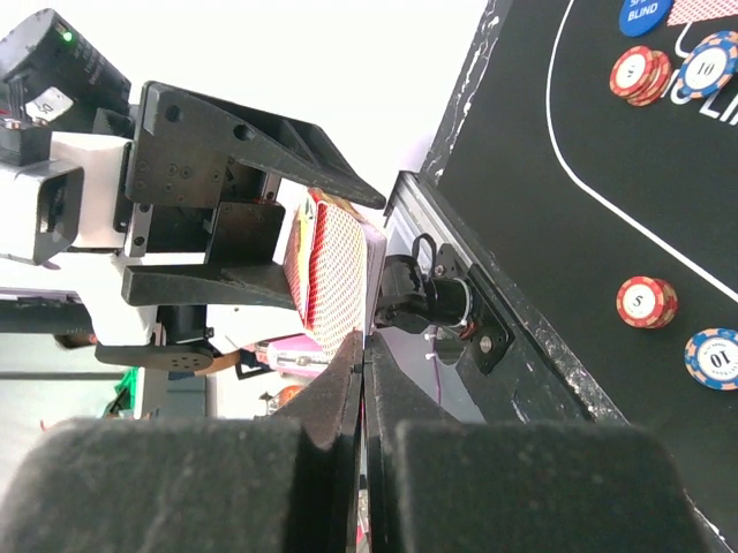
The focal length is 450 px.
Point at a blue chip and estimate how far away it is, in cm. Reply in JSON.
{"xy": [641, 16], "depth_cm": 38.8}
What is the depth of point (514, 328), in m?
0.52
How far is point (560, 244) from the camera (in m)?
0.46
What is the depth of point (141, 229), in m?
0.24
